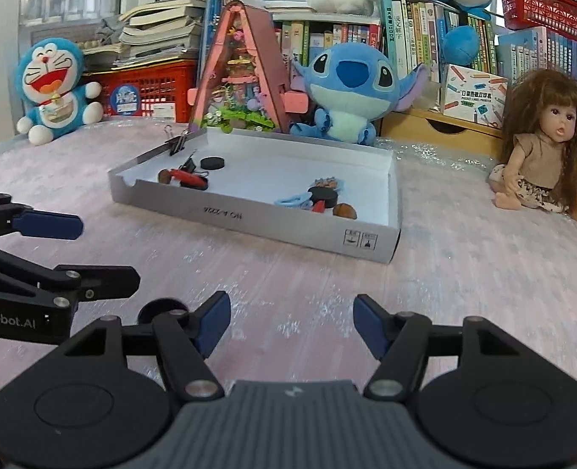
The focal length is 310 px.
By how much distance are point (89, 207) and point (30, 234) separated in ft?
0.53

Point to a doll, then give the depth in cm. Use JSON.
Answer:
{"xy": [553, 146], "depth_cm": 34.9}

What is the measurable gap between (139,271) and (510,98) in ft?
1.81

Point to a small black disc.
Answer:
(161,310)

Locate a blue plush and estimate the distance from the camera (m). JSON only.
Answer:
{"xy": [349, 87], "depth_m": 0.410}

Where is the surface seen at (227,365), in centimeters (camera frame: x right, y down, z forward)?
(-3.5, 7.6, 17.0)

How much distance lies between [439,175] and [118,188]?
0.45 m

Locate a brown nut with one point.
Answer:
(345, 211)

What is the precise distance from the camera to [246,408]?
0.05 meters

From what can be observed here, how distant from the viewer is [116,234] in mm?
269

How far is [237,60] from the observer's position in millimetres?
459

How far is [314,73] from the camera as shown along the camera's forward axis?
433mm

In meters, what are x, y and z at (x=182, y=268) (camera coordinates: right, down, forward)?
(-0.083, 0.027, 0.238)

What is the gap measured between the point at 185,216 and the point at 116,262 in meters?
0.08

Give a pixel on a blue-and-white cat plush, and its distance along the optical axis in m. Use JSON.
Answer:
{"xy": [53, 87], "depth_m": 0.498}

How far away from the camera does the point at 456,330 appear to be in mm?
80

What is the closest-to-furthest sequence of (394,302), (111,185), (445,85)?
(394,302) < (111,185) < (445,85)

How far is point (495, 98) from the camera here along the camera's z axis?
1.434ft

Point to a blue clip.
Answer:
(294, 199)

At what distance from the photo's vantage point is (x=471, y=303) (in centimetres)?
21.8

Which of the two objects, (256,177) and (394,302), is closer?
(394,302)

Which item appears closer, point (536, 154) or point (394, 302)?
point (394, 302)

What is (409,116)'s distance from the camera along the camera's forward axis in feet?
1.64
